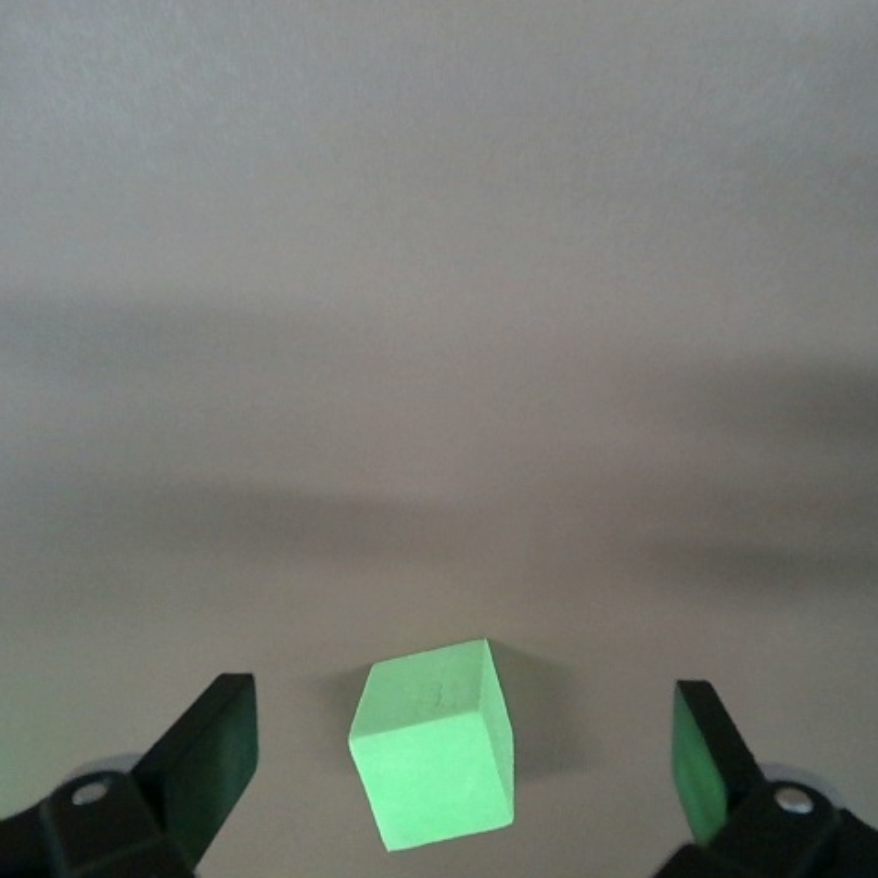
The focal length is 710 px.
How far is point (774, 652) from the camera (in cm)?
35.1
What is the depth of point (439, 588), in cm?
34.3
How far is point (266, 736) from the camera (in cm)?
37.1
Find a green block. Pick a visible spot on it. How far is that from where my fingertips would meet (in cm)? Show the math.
Where the fingertips would meet: pixel (466, 714), depth ≈ 16.4 cm
Green block: pixel (436, 743), depth ≈ 29.8 cm
Ahead = object depth - fingertip depth = 29.8 - 16.4 = 13.4 cm
Right of the fingertips ≈ -2.1 cm
Down from the fingertips ≈ 6.3 cm
Distance = sqrt(ahead^2 + right^2 + down^2) = sqrt(13.4^2 + (-2.1)^2 + 6.3^2) = 15.0 cm
